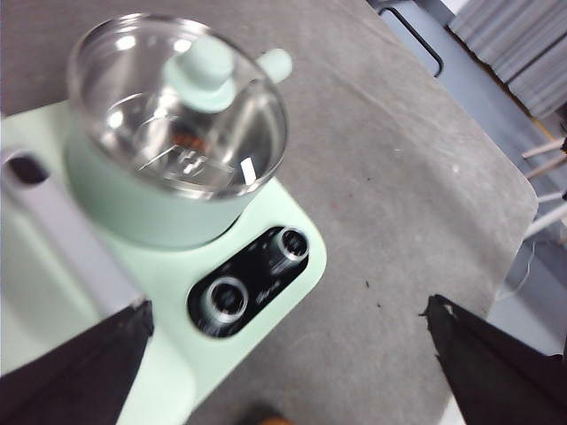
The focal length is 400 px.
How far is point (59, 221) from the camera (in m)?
0.23
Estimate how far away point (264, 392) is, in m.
0.36
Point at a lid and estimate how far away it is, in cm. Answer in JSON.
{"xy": [154, 106], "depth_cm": 30.1}
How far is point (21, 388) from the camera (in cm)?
7.7
